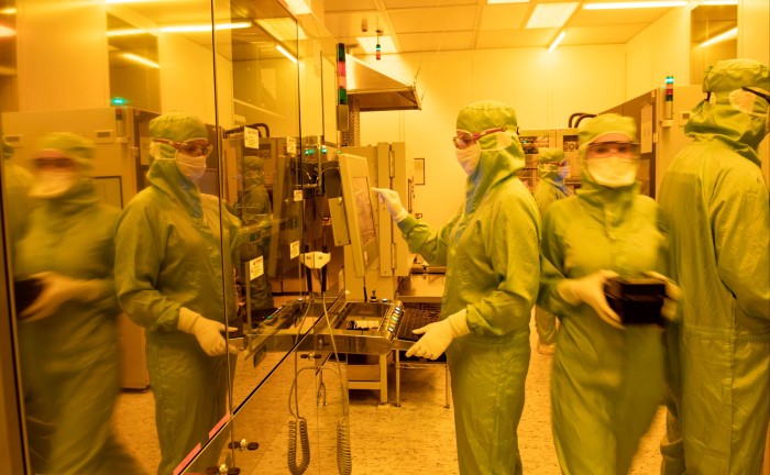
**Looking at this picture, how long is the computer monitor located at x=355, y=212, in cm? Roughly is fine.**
49

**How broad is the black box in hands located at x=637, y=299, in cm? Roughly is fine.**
19

